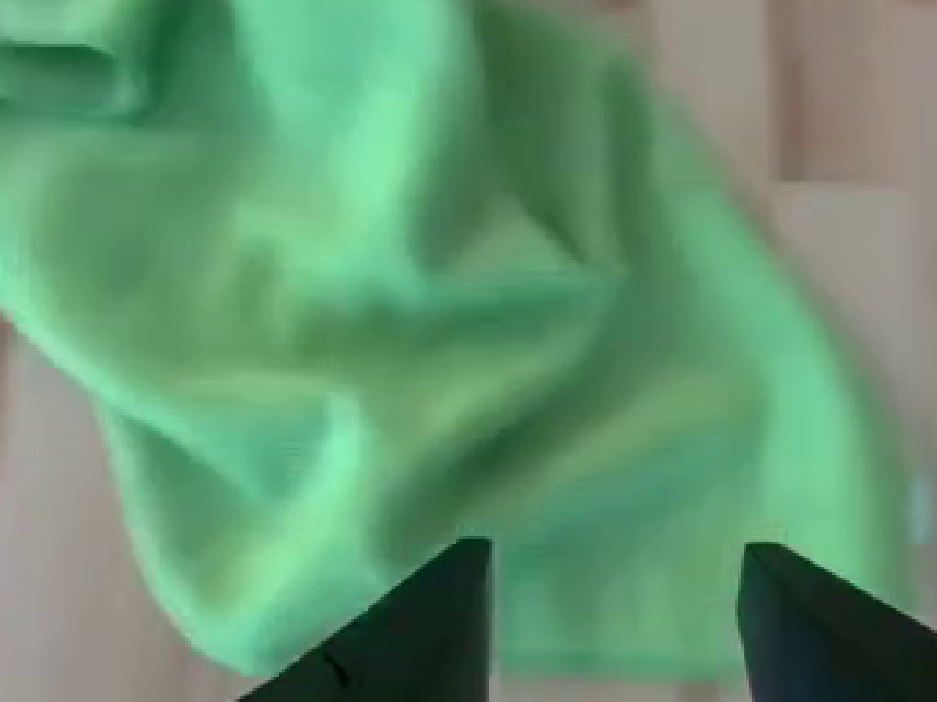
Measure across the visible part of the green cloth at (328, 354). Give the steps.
True size ≈ 18.7 cm
Opposite edges: (120, 488), (683, 127)
Size in the image = √((683 - 120)² + (488 - 127)²) = 669 px
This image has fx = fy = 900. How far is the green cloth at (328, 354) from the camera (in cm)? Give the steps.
Distance = focal length · true size / size in the image = 900 · 18.7 / 669 = 25.2 cm
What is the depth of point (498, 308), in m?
0.24
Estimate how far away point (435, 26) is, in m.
0.22
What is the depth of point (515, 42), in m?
0.26
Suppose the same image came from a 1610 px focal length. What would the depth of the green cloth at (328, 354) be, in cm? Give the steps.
Distance = focal length · true size / size in the image = 1610 · 18.7 / 669 = 45.0 cm
